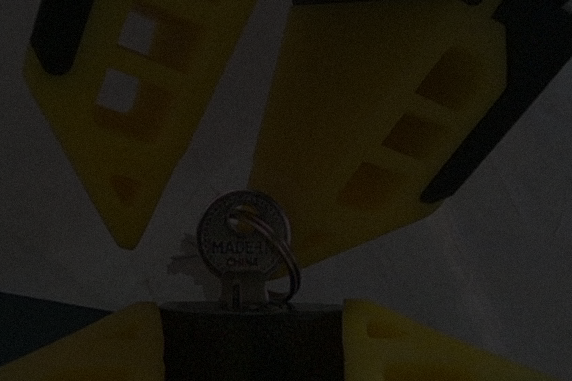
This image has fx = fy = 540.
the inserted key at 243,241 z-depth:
3.7 inches
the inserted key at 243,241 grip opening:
0.6 inches
